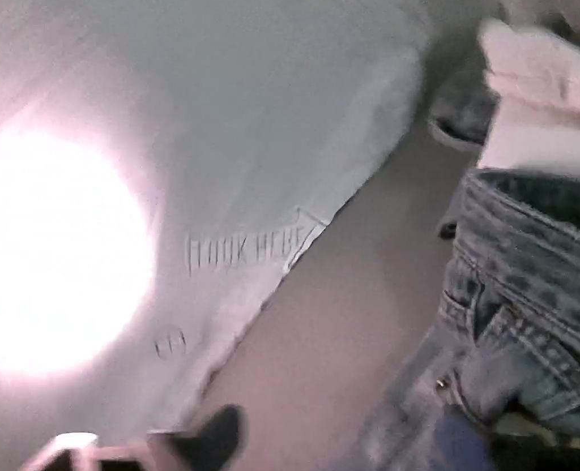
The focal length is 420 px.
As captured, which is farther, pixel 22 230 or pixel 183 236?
pixel 183 236

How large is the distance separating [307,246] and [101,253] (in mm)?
183

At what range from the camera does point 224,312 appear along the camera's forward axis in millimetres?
389

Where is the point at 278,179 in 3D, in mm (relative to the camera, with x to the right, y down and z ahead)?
(-11, -55, 404)

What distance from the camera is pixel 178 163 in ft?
1.179

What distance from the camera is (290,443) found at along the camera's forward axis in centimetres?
25.1

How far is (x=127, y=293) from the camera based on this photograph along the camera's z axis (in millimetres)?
359

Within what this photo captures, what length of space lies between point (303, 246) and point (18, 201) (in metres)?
0.252

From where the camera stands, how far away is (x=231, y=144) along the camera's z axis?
14.87 inches

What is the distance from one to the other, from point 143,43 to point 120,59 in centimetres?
2.3

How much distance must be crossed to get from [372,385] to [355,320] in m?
0.054

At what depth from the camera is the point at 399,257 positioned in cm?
29.7

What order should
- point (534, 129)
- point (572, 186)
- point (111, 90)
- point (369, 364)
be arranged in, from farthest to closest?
point (111, 90) > point (369, 364) > point (534, 129) > point (572, 186)

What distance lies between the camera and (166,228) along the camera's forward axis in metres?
0.371

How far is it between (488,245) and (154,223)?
0.946 ft

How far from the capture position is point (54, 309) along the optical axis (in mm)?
312

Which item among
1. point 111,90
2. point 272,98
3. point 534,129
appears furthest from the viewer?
point 272,98

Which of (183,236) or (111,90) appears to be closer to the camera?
(111,90)

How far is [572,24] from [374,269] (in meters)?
0.218

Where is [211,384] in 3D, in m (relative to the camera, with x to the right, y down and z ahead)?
(-0.070, 0.124, 0.336)

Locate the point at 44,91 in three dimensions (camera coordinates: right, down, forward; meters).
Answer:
(-0.194, -0.120, 0.273)

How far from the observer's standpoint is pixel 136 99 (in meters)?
0.321

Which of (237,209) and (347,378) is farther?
(237,209)
